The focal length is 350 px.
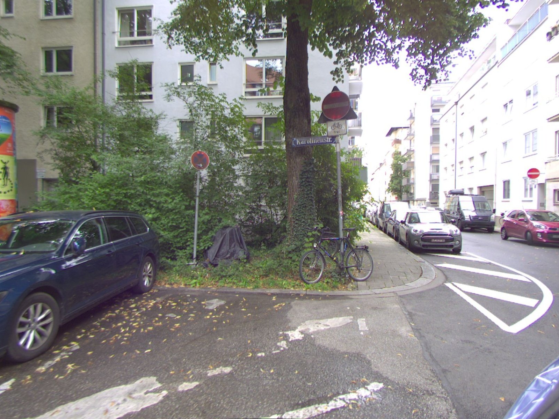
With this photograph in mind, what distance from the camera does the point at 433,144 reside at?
174 ft

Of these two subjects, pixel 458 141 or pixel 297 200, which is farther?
pixel 458 141

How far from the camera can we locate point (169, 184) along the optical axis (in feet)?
27.1

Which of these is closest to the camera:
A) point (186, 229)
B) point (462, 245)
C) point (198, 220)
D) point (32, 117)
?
point (198, 220)

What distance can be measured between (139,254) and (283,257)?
2982 millimetres

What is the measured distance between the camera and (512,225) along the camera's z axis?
16648mm

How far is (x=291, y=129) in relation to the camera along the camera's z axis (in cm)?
771

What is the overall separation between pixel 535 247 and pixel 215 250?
12575 mm

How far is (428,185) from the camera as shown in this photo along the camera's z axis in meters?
53.4

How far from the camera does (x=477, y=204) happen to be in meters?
23.8

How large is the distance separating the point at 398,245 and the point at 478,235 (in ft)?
25.9

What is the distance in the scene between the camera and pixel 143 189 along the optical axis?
8.59m

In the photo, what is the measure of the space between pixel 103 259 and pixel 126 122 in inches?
273

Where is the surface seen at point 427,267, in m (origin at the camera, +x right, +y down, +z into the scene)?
(3.48, 1.32, 8.28)

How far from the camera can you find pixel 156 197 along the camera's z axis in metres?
7.92

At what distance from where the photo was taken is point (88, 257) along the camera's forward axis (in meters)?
4.36

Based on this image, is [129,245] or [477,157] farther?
[477,157]

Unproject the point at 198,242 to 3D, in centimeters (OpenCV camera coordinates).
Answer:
(-189, 74, 806)

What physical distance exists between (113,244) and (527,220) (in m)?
16.7

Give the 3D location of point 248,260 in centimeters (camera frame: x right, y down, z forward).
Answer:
(-70, 109, 769)

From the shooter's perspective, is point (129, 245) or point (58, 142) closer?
point (129, 245)

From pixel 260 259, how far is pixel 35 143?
51.6ft

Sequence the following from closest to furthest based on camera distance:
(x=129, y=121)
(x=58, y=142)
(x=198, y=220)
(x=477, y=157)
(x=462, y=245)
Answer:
(x=198, y=220), (x=58, y=142), (x=129, y=121), (x=462, y=245), (x=477, y=157)
